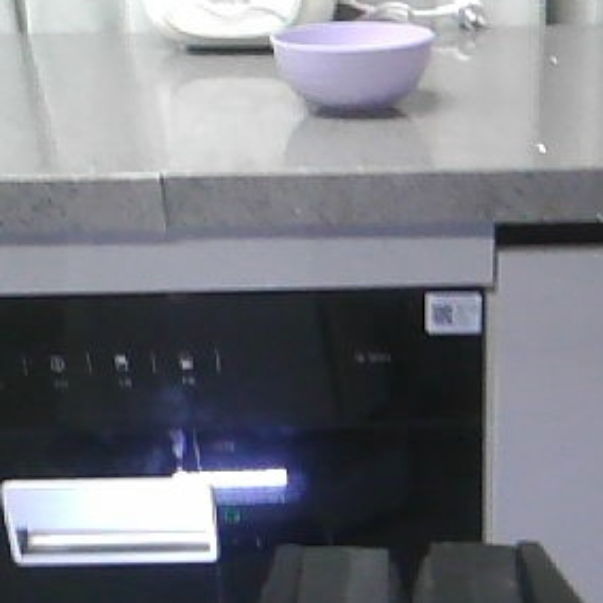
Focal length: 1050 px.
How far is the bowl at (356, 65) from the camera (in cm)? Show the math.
Physical span ≈ 12.0 cm
Endpoints: (279, 71), (427, 61)
Span in the image = √((427 - 279)² + (71 - 61)²) = 148 px
Distance from the camera = focal length × physical span / span in the image = 1050 × 12.0 / 148 = 85.1 cm
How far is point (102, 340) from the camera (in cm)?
78.3
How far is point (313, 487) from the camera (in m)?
0.835
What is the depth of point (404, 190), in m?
0.721
